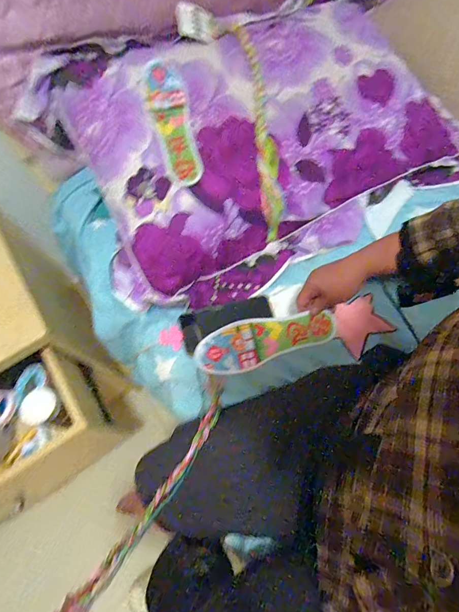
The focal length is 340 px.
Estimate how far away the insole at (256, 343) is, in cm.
49.1
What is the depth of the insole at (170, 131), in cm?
56.1
